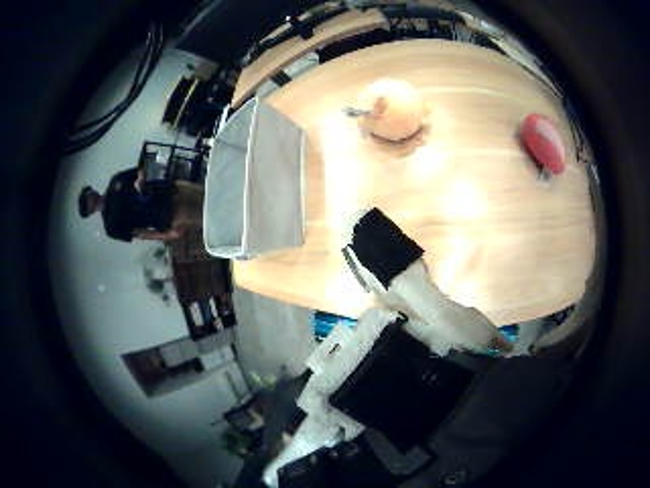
| closer to camera (the orange toy at (393,110) vs the grey container at (254,184)) | orange toy |
| closer to camera (the spot at (248,208) vs the spot at (279,283)) | spot at (248,208) |
| closer to camera (the spot at (301,295) vs the spot at (210,338)) | spot at (301,295) |
| closer to camera (the spot at (212,320) vs the spot at (228,255)) | spot at (228,255) |
| depth to the spot at (445,281) (cm) | 21.9 |
